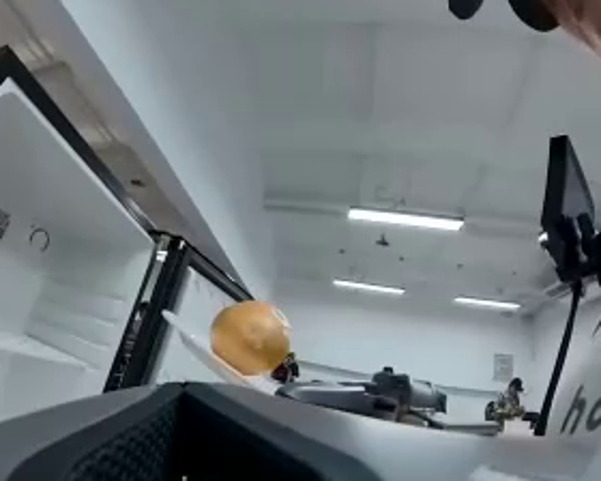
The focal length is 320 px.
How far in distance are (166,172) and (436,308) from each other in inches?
251.08

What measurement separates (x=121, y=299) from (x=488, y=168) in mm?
4151

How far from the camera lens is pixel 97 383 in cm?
41.9

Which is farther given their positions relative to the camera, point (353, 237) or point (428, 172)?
point (353, 237)

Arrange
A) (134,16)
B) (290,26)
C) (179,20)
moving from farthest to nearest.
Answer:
1. (290,26)
2. (179,20)
3. (134,16)

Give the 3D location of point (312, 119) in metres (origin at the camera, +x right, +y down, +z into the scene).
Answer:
(0.165, -1.276, 3.401)

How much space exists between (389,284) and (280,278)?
2204 mm

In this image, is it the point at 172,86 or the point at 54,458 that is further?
the point at 172,86

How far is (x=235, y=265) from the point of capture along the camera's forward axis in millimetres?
3744

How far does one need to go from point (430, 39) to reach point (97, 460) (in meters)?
3.16

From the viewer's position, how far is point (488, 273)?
5.83 metres

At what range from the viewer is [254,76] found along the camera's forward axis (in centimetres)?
295.4

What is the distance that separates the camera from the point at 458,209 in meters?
4.42

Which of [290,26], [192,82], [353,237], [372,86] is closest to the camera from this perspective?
[192,82]

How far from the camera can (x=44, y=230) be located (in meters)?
0.47

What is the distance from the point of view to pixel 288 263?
6.42m

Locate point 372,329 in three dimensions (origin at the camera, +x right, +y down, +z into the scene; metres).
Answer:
(1.475, 1.761, 6.661)

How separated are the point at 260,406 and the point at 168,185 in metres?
2.34

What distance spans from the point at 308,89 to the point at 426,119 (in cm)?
121.0

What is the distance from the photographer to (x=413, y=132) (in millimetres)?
3396

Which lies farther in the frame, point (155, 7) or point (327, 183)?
point (327, 183)

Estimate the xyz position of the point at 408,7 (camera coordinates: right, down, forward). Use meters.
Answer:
(0.937, -1.736, 2.255)

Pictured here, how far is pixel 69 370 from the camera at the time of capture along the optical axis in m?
0.42
